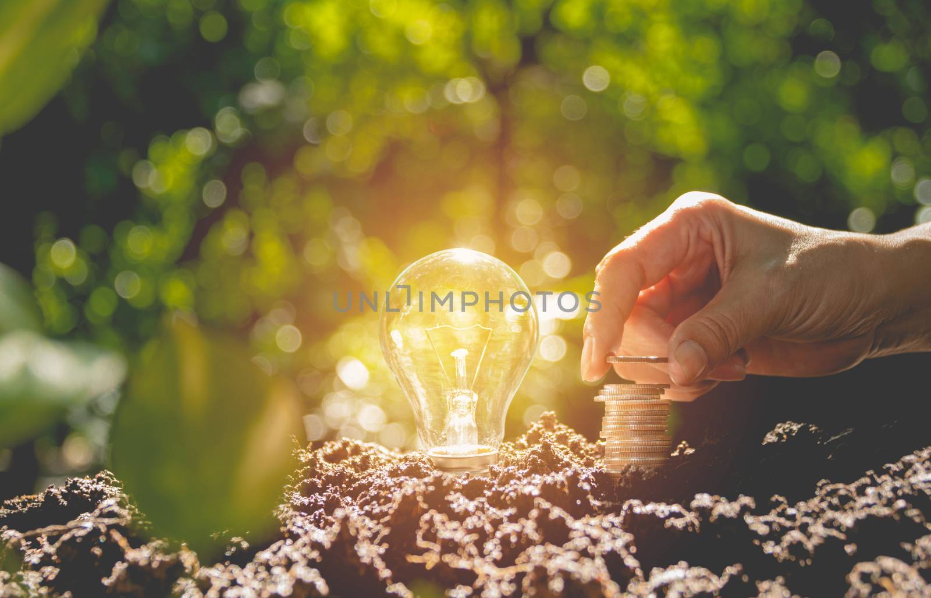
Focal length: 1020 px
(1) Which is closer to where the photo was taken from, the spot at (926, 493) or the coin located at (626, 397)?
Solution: the spot at (926, 493)
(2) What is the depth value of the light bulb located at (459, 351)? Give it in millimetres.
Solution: roughly 378mm
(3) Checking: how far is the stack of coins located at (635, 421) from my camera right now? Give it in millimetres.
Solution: roughly 338mm
